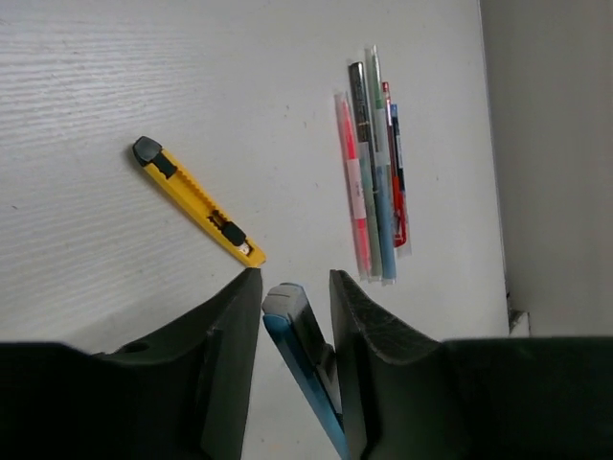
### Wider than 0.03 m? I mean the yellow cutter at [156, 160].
No.

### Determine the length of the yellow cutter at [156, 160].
0.101 m.

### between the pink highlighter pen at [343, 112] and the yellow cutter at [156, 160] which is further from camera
The pink highlighter pen.

